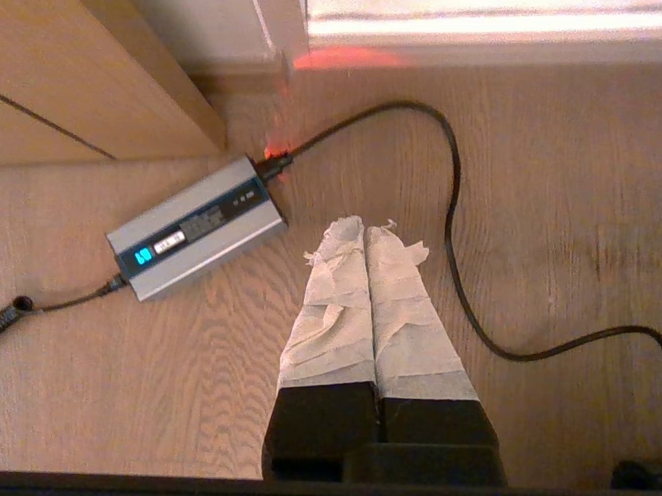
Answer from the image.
Q: Could you estimate how far the surface at <578, 84> is from the camera? (Unit: cm)
A: 65.1 cm
Q: How far away from the viewer does the surface at <647, 297> sit? (Unit: cm)
A: 62.3 cm
Q: Estimate the camera's range to the surface at <2, 256>. (Unit: cm)
A: 66.0 cm
Q: Checking: how far is the surface at <295, 142> from my camera right now? (Unit: cm)
A: 65.8 cm
Q: Give me the direct distance from the surface at <578, 84> to the surface at <2, 256>. (Unit: cm)
A: 88.5 cm
Q: Give the depth of the surface at <124, 158> relative to the camera. (Unit: cm)
A: 63.4 cm
